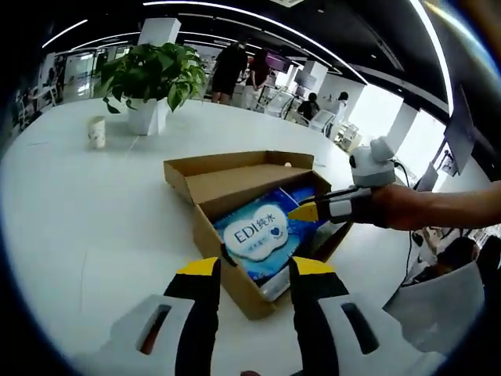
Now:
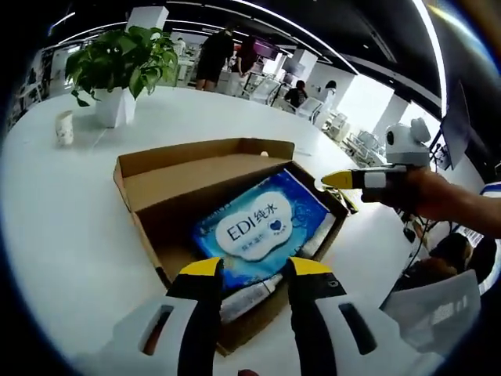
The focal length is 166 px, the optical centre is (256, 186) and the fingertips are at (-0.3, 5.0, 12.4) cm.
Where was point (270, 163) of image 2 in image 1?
[293, 172]
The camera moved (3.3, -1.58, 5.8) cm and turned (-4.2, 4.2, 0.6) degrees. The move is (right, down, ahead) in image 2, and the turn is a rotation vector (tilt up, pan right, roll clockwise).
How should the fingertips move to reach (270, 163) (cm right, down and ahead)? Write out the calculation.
Same point in image 1: (293, 172)
Lens distortion: too large to triangulate
Estimated depth ≈ 30.3 cm
Right of the camera = (x − centre x) × depth / focal length = (270 − 256) × 30.3 / 166 = 2.6 cm
Down from the camera = (y − centre y) × depth / focal length = (163 − 186) × 30.3 / 166 = -4.2 cm
Offset = (right, down, depth) − fingertips = (2.6, -4.2, 30.3) − (-0.3, 5.0, 12.4) = (2.9, -9.2, 17.9) cm
Between the fingers? no
